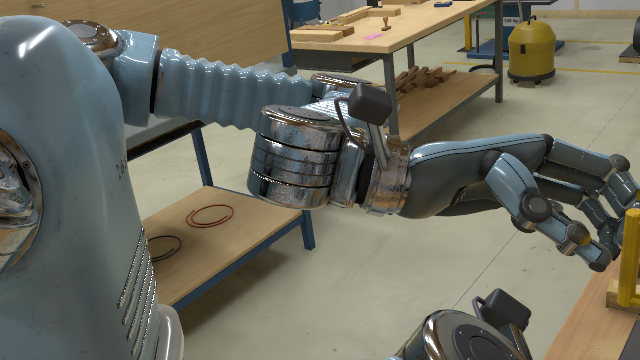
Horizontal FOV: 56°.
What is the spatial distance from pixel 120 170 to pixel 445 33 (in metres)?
6.360

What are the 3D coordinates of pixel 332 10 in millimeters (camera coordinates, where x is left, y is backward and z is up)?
(-161, -7769, 2181)

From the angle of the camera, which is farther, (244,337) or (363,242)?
(363,242)

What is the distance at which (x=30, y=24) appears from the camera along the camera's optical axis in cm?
51.8

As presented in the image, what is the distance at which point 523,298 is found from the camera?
2.332m

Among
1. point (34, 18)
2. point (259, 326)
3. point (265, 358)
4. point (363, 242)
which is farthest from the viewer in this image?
point (363, 242)

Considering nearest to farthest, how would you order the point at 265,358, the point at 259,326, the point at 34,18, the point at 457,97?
the point at 34,18
the point at 265,358
the point at 259,326
the point at 457,97

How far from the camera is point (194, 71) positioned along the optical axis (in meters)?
0.693

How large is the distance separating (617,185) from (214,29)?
1.834 meters

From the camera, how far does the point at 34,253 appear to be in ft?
1.439

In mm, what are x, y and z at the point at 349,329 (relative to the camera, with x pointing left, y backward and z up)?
(-112, -2297, -569)

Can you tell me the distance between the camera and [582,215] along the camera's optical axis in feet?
9.266

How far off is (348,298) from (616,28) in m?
4.754

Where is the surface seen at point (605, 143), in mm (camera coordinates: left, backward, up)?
(-1658, -3507, 212)

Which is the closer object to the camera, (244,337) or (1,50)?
(1,50)

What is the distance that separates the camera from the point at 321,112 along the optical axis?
1.719 ft

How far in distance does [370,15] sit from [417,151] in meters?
3.512

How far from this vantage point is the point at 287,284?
2622mm

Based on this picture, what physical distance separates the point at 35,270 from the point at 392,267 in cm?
226.9

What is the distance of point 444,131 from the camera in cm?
399.4

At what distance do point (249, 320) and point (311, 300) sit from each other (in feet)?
0.872

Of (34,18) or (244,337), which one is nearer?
(34,18)

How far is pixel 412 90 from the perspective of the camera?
416.9 centimetres
